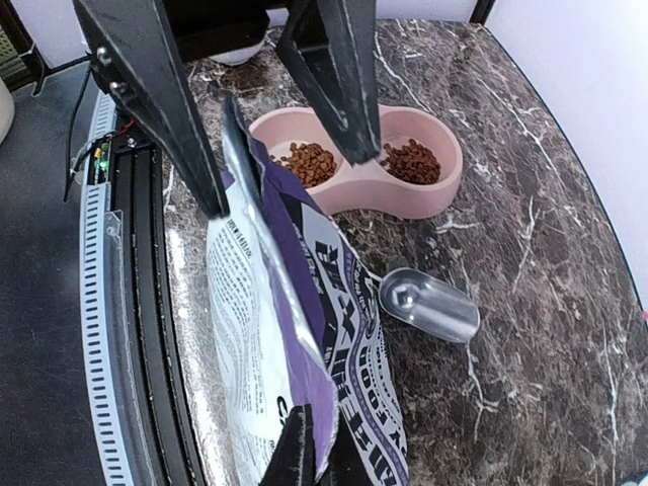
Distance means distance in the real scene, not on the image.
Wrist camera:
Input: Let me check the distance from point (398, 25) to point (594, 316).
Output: 25.4 in
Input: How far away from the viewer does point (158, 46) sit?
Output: 2.8 in
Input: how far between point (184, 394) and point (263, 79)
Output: 18.7 in
